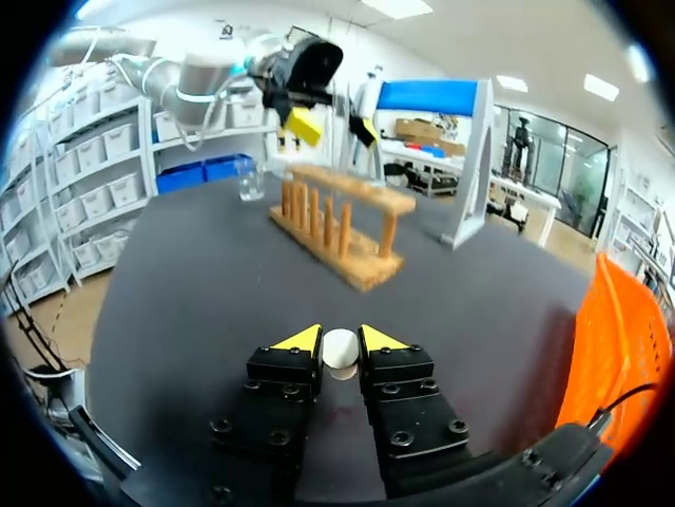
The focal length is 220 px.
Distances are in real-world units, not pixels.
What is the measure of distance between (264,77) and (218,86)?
9.7 centimetres

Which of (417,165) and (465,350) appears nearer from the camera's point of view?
(465,350)

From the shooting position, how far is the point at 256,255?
27.2cm

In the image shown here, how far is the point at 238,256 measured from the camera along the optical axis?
0.879ft

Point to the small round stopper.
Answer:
[340, 351]

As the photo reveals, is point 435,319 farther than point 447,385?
Yes

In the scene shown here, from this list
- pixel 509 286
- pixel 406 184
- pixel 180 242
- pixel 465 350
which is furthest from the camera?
pixel 406 184

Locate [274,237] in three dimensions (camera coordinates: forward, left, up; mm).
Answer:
(316, 99, 14)

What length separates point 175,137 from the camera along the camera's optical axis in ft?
3.893

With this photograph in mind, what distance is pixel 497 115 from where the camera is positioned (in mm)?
3900

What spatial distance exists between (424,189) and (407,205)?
3.370 meters

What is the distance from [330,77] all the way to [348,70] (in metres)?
2.944

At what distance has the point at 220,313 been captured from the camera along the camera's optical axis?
183 millimetres

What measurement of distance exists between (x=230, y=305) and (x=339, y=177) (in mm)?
200

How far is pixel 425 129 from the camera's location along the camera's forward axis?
3.112 meters

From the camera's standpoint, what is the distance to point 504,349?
15.0 centimetres

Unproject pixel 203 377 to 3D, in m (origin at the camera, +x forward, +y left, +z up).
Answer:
(0.122, 0.105, -0.099)

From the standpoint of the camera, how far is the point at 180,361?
5.03 inches
